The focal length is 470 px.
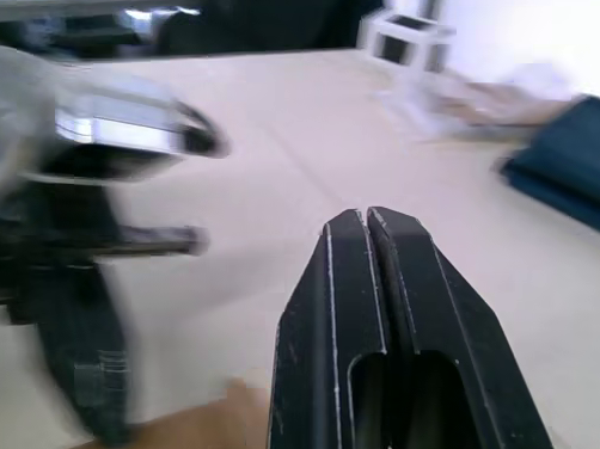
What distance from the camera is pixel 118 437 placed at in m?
0.15

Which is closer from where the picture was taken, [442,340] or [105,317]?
[442,340]

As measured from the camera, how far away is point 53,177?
16.6 cm

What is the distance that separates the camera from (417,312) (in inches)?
2.51

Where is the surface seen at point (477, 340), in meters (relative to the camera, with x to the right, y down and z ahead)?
(0.024, 0.016, 0.062)

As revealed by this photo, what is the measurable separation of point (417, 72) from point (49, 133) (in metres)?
0.52

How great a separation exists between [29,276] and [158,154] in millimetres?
66

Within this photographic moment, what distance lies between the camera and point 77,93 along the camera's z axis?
154mm

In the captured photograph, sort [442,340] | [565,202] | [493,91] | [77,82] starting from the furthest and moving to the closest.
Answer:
1. [493,91]
2. [565,202]
3. [77,82]
4. [442,340]

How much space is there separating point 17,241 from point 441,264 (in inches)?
6.35

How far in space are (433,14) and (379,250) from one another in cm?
81.0

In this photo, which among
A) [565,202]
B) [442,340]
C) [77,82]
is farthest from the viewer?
[565,202]

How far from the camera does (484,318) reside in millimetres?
66

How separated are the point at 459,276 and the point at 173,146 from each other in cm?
12.3

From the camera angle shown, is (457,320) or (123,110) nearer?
(457,320)

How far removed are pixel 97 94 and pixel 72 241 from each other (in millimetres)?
60

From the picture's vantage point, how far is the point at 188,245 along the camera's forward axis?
224 mm

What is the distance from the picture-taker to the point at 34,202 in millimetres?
184

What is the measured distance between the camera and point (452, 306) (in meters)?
0.07

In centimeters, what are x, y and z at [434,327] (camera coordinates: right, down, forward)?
(1.8, 1.4, 6.2)

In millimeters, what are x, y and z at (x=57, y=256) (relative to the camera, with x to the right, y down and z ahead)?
(-92, 12, 182)

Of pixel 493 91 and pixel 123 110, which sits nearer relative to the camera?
pixel 123 110

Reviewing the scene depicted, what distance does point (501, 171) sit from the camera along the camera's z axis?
453 mm
